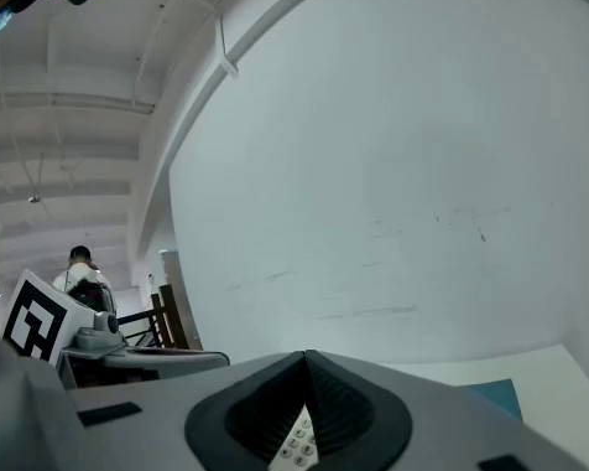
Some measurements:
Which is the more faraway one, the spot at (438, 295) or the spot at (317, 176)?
the spot at (317, 176)
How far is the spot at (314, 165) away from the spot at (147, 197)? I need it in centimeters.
241.1 cm
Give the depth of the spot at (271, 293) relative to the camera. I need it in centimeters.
64.6 cm
